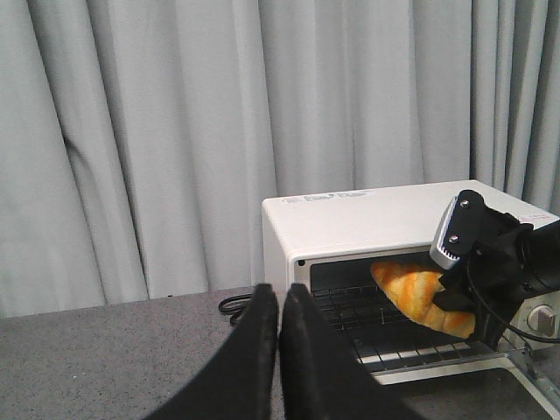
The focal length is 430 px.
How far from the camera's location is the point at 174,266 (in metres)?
0.761

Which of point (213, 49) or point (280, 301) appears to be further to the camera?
point (213, 49)

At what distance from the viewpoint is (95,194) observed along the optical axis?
711 mm

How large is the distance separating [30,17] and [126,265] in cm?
40.4

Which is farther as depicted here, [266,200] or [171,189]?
[171,189]

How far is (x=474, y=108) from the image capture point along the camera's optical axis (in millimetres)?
792

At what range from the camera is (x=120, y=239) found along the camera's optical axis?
724 mm

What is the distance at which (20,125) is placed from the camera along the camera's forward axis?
2.131ft

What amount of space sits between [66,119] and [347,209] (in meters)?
0.452

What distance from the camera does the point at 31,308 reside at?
0.744m

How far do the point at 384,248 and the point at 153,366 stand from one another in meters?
0.365

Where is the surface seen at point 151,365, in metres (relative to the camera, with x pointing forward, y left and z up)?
(0.606, 0.179, -0.241)

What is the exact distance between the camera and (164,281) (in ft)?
2.512

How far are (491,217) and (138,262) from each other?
0.577 m

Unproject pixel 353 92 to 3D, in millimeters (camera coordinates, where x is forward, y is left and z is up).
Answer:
(751, -127, 174)

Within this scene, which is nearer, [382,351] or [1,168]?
[382,351]

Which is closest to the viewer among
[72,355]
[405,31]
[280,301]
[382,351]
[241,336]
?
[241,336]

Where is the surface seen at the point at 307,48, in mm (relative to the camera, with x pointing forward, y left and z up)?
(688, -43, 229)

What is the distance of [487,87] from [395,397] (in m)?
0.811

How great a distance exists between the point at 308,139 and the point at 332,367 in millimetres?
680

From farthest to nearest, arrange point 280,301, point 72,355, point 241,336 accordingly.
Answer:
point 72,355
point 280,301
point 241,336

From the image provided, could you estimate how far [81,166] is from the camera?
698 millimetres

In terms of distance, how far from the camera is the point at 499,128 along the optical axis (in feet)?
2.615
